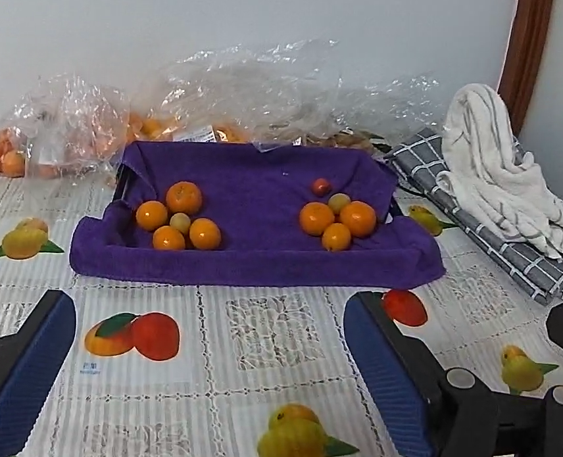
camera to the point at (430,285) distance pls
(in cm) The depth is 42.8 cm.
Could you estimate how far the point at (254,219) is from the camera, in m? Looks like 0.466 m.
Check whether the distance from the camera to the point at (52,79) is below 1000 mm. Yes.
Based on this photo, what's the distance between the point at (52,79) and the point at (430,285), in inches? Roughly 21.6 in in a straight line.
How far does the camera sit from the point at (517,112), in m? Maybe 0.719 m.
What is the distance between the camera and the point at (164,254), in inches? It's roughly 14.3 in from the lens.
